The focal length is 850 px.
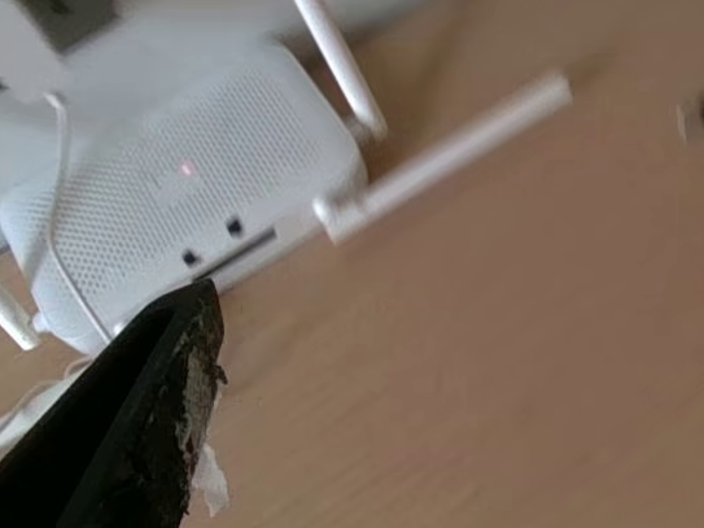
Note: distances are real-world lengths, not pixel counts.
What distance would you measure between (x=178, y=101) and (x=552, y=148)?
0.741ft

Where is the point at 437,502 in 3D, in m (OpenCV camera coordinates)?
(0.043, 0.121, 0.416)

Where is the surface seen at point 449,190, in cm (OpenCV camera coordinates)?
(5.9, -4.3, 50.5)

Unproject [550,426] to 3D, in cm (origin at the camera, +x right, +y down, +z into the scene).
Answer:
(10.1, 8.2, 41.3)

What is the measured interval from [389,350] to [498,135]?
0.150m

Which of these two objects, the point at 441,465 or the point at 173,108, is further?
the point at 173,108

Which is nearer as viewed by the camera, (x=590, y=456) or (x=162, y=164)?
(x=590, y=456)

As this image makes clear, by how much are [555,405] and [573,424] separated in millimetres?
14

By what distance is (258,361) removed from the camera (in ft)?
1.568

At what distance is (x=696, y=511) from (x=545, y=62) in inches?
11.64

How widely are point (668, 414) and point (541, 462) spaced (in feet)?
0.222

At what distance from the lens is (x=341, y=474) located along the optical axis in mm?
437

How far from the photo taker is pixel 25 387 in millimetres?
515

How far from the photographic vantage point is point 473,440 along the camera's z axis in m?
0.423

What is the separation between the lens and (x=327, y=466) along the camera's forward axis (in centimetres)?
44.1

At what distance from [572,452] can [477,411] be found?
0.054 meters

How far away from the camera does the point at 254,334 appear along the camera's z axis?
48.8 cm

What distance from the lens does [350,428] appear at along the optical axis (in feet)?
1.463

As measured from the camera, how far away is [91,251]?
49.0 cm

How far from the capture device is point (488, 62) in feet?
1.801

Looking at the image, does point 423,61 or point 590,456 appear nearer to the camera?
point 590,456
